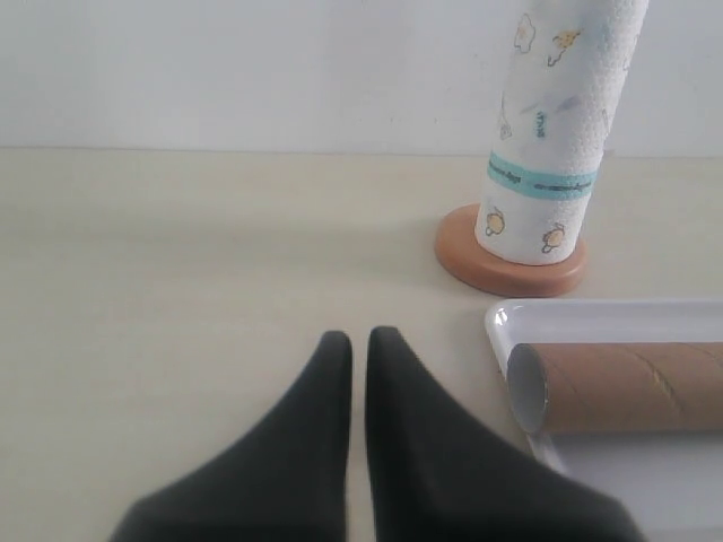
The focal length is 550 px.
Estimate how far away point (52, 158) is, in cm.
64.3
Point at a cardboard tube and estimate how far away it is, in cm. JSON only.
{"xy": [651, 386], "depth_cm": 30.4}
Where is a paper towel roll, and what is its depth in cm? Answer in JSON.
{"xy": [573, 44], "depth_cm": 33.9}
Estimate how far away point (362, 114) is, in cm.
65.7
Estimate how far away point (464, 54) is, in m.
0.624
